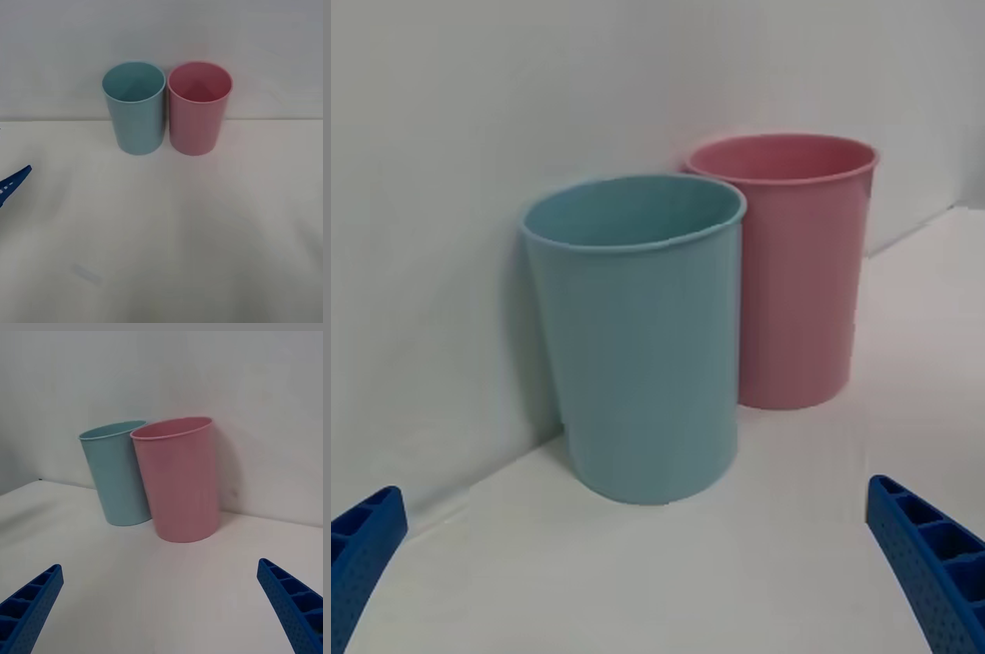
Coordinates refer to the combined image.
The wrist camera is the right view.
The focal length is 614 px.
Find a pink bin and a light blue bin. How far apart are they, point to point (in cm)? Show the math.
Pink bin: at (798, 279), depth ~ 51.2 cm
Light blue bin: at (645, 355), depth ~ 42.2 cm
Difference across the image ~ 14.2 cm
Depth difference = 51.2 - 42.2 = 9.0 cm
Straight-line distance = sqrt(difference across the image**2 + depth difference**2) = sqrt(14.2**2 + 9.0**2) = 16.8 cm
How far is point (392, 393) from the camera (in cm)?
46.0
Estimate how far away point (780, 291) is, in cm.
51.7
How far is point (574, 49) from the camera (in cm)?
46.0
